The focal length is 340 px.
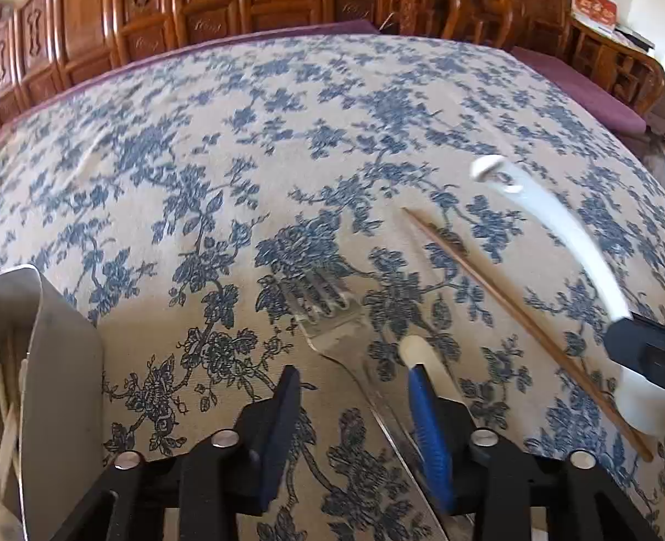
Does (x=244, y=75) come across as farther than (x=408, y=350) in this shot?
Yes

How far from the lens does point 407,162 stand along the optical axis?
23.0cm

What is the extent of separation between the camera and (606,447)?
0.354 feet

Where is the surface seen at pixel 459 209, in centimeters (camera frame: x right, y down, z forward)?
(7.9, -3.9, 20.1)

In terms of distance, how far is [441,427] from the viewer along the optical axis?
76 mm

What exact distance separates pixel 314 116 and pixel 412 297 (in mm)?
191

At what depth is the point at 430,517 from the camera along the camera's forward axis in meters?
0.101

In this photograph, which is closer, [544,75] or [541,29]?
[544,75]

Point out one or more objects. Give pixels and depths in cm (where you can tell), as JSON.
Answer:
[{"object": "wooden chopstick", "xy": [496, 294], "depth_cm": 16.3}, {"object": "white spoon", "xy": [566, 222], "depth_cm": 10.2}, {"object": "metal tray", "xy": [64, 332]}, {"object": "white handle", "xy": [419, 349], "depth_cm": 13.8}, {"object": "floral tablecloth", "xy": [247, 146], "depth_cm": 24.3}, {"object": "metal fork", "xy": [323, 301], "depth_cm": 16.1}]

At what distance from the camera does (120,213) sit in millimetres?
204

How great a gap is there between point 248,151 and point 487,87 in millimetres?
303

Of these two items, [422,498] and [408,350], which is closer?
[422,498]

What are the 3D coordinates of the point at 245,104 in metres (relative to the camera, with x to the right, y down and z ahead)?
(-0.085, -0.160, 0.291)

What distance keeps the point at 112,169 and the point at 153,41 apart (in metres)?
1.004

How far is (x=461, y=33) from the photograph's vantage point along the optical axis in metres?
0.533

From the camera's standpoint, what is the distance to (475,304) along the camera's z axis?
160 millimetres

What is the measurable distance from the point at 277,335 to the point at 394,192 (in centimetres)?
11.7

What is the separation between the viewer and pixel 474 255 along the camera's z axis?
0.179 metres
